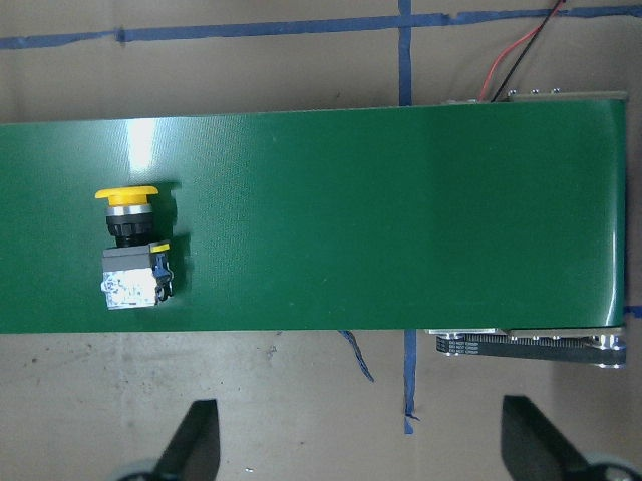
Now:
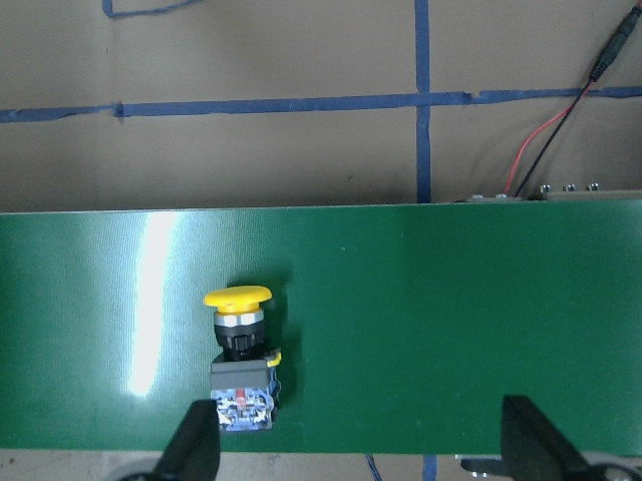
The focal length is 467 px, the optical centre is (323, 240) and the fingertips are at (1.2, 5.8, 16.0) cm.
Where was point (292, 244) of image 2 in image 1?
[272, 146]
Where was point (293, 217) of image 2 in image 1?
[271, 122]
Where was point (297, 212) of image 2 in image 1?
[275, 117]
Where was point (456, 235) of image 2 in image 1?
[429, 135]
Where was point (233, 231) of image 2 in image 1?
[213, 136]
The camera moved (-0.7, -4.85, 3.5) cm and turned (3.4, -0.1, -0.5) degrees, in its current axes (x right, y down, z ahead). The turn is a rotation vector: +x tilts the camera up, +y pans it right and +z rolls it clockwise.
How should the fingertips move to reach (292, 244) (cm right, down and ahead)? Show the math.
Same point in image 1: (272, 146)
Lens distortion: small
Without the rotation = (272, 146) rotated by (-3.4, 0.1, 0.5) degrees = (274, 174)
Disparity in y = 174 - 244 = -70 px
Pixels from centre = 174 - 240 = -66 px
Depth = (focal length · move down - pixels from centre · move ahead) / disparity = (467 · (-4.85) - (-66) · 3.5) / (-70) = (-2264.95 - (-231)) / (-70) = -2033.95 / (-70) = 29.1 cm
Right of the camera = (x - centre x) · depth / focal length = (292 - 323) · 29.1 / 467 = -1.9 cm
Down from the camera = (y - centre y) · depth / focal length = (244 - 240) · 29.1 / 467 = 0.2 cm
From the fingertips = (right, down, depth) - fingertips = (-1.9, 0.2, 29.1) - (1.2, 5.8, 16.0) = (-3.1, -5.6, 13.1) cm
Is that point where the fingertips would close? no
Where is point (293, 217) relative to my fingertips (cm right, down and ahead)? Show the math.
Same point in image 1: (271, 122)
Lens distortion: small
Without the rotation = (271, 122) rotated by (-3.4, 0.1, 0.5) degrees = (273, 151)
Disparity in y = 151 - 217 = -66 px
Pixels from centre = 151 - 240 = -89 px
Depth = (focal length · move down - pixels from centre · move ahead) / disparity = (467 · (-4.85) - (-89) · 3.5) / (-66) = (-2264.95 - (-311.5)) / (-66) = -1953.45 / (-66) = 29.6 cm
Right of the camera = (x - centre x) · depth / focal length = (293 - 323) · 29.6 / 467 = -1.9 cm
Down from the camera = (y - centre y) · depth / focal length = (217 - 240) · 29.6 / 467 = -1.5 cm
From the fingertips = (right, down, depth) - fingertips = (-1.9, -1.5, 29.6) - (1.2, 5.8, 16.0) = (-3.1, -7.3, 13.6) cm
Is that point where the fingertips would close? no
